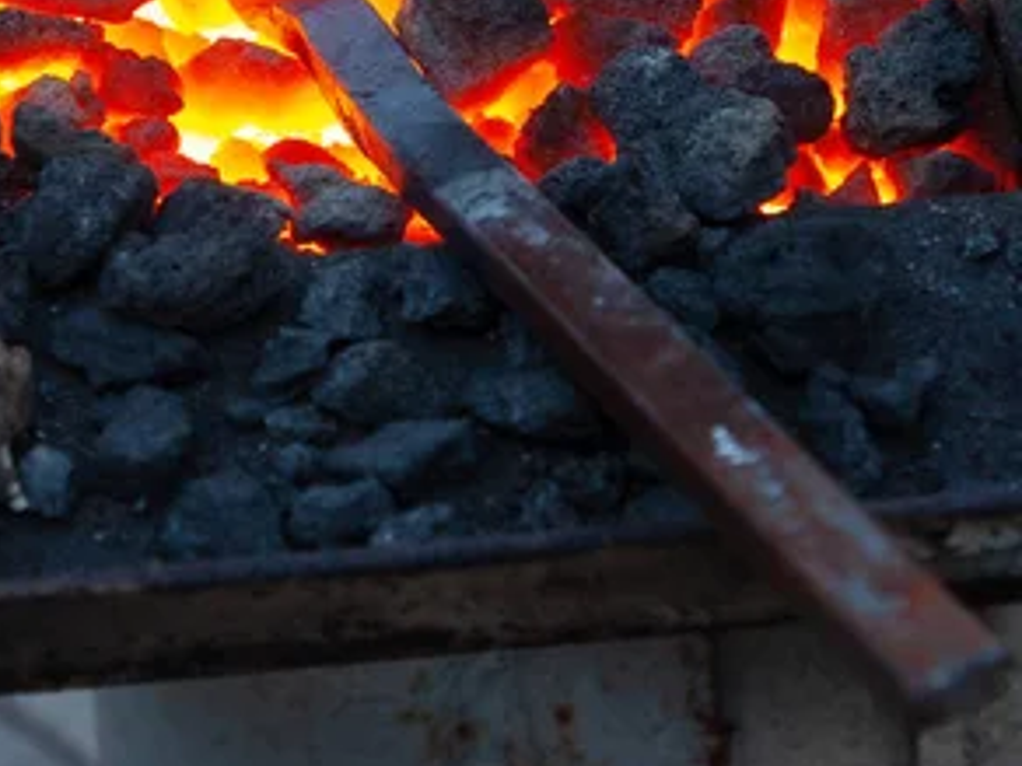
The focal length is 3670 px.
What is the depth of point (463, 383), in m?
1.083
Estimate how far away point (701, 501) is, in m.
1.001
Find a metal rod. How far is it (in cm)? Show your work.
Location: (649, 369)
Edge pixels: (285, 5), (978, 704)
Apparent span = sqrt((978 - 285)^2 + (704 - 5)^2) = 984 px
Actual span ≈ 27.5 cm
Distance = focal length * actual span / apparent span = 3670 * 27.5 / 984 = 102.6 cm
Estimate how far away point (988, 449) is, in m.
1.055
